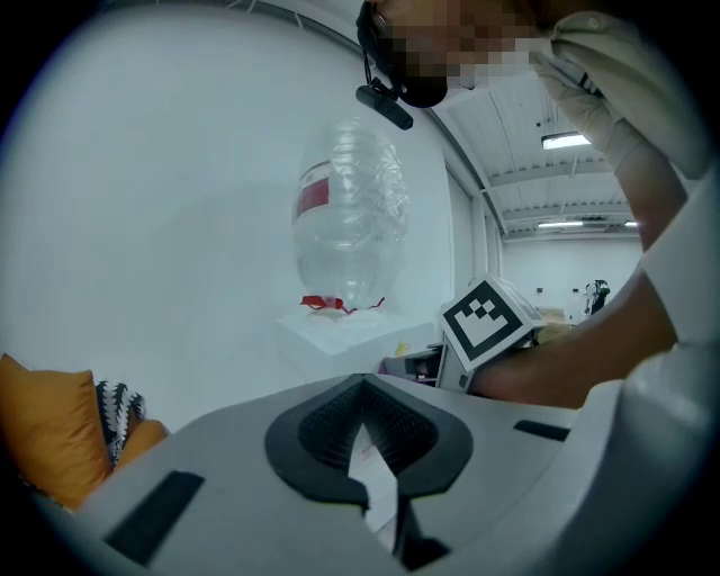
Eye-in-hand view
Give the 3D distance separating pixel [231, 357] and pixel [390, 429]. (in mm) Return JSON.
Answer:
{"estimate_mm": 491}
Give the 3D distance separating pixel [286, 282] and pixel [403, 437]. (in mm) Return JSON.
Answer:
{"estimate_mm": 486}
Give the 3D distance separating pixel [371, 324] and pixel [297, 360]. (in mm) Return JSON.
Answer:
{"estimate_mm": 145}
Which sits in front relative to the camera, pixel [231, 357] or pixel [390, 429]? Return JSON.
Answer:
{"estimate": "pixel [390, 429]"}
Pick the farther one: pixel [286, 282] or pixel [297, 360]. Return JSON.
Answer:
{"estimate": "pixel [286, 282]"}
